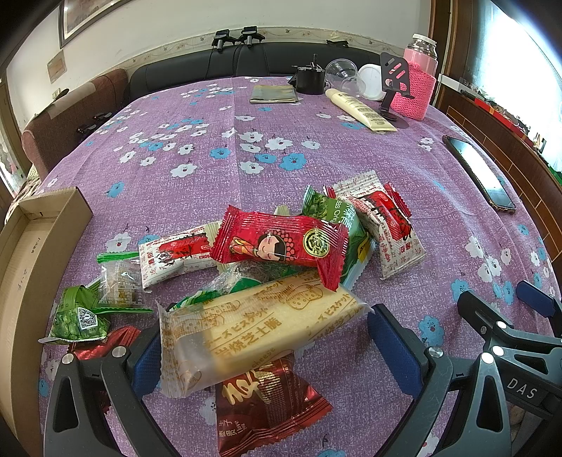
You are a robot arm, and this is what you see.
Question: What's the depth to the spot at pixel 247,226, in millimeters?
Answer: 109 millimeters.

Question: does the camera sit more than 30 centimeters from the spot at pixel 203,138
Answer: No.

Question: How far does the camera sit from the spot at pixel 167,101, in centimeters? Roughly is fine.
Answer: 38 centimeters.

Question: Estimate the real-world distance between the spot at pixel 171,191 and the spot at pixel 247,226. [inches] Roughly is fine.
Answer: 4 inches.

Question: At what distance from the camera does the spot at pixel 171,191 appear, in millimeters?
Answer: 176 millimeters.

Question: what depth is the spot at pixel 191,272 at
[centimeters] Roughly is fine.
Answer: 13 centimeters.

